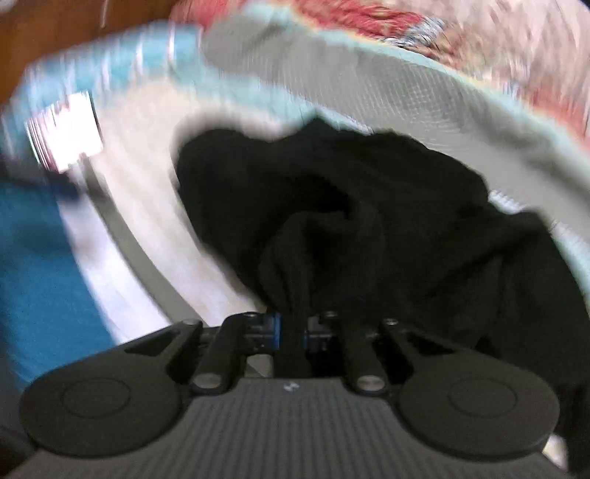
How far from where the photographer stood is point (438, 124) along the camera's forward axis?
0.39m

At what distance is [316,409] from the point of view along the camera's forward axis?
0.05 meters

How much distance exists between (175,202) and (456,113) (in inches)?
18.42

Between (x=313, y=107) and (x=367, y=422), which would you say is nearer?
(x=367, y=422)

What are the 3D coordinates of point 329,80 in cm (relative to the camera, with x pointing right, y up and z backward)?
(7.6, 30.1, -46.9)

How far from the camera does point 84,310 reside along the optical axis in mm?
149

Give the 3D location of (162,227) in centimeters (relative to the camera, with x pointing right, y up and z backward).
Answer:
(-10.5, 0.8, -21.1)

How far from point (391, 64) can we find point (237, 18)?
0.46m

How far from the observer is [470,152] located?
34.1cm

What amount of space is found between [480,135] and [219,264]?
1.516 ft

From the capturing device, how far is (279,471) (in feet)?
0.10

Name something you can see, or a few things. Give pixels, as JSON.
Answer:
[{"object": "black pants", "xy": [369, 206]}]

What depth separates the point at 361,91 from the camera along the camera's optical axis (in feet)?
1.46

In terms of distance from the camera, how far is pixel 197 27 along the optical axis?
2.002ft

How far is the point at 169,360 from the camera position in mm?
61

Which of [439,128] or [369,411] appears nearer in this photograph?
[369,411]

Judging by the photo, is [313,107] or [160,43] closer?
[313,107]

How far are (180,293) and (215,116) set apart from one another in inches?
11.30
